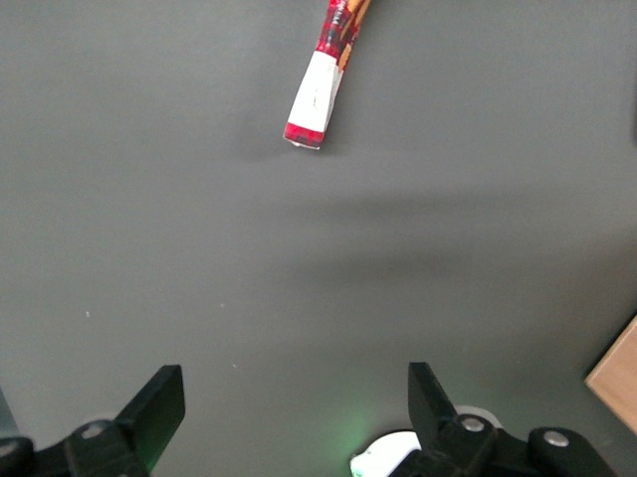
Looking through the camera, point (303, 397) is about 65.3 cm away.
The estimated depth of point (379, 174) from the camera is 52.4 cm.
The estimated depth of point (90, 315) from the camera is 59.4 cm.
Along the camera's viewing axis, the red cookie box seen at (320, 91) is 38.8 cm out.
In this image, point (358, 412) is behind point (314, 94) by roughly 27.9 cm.
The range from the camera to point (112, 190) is 52.7 cm.
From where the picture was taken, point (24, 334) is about 60.4 cm away.
